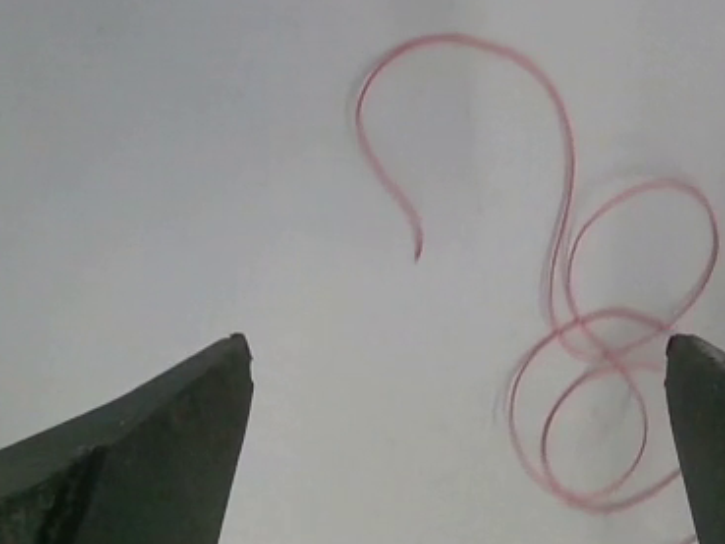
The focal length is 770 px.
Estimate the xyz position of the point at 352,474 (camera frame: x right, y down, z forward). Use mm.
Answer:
(-3, 80, 310)

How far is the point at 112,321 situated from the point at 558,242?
16.5 cm

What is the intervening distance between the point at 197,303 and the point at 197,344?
1.6 centimetres

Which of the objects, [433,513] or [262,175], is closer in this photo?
[262,175]

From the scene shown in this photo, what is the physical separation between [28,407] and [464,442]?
0.529 feet

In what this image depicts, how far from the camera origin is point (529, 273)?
0.970 ft

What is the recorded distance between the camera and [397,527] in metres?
0.321

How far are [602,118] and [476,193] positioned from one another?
56 mm

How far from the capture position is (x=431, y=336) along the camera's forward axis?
29.7 cm

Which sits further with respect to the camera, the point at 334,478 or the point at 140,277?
the point at 334,478

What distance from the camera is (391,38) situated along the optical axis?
263mm

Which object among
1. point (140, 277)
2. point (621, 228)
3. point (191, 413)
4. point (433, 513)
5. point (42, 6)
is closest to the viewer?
point (191, 413)

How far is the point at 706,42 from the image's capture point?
278mm

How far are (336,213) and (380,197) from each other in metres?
0.016

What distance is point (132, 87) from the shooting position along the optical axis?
25.6 centimetres

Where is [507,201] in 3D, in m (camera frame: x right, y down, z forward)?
(0.055, -0.027, 0.285)

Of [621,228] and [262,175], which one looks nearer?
[262,175]

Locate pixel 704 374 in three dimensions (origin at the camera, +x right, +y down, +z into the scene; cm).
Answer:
(5.6, 1.7, 11.9)

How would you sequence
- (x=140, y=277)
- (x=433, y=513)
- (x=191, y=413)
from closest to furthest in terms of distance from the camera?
(x=191, y=413), (x=140, y=277), (x=433, y=513)

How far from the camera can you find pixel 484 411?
1.019 feet

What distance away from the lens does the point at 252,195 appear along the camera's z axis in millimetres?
272

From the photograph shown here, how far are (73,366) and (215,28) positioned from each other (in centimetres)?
12.6

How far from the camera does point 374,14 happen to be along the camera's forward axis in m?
0.259
